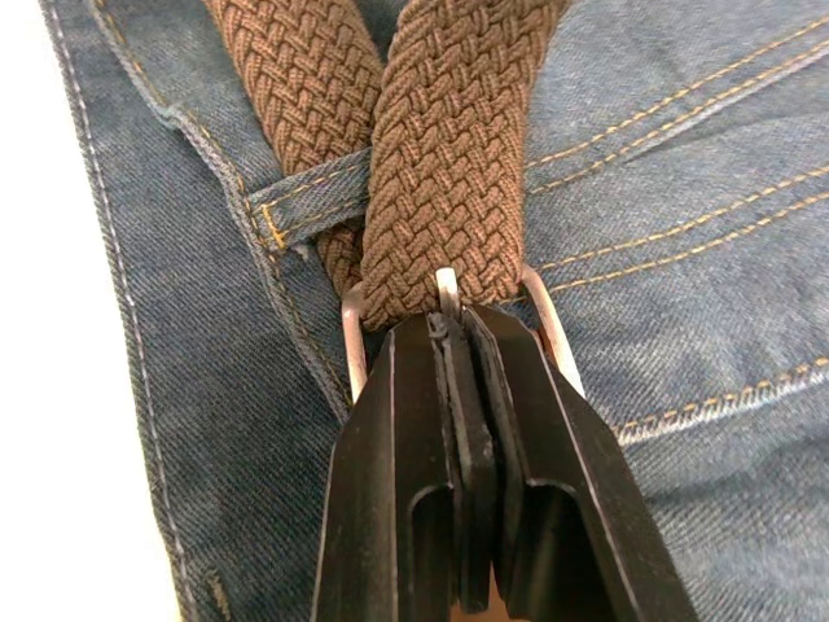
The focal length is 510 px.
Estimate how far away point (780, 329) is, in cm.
10.9
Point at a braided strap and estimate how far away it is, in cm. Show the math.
Position in the image: (464, 57)
Edges: (373, 149), (522, 173)
Size in pixels = √((522 − 373)² + (173 − 149)²) = 151 px
True size ≈ 3.0 cm
Distance from the camera = focal length × true size ÷ size in pixels = 510 × 3.0 ÷ 151 = 10.1 cm
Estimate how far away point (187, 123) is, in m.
0.115
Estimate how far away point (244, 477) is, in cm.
9.5
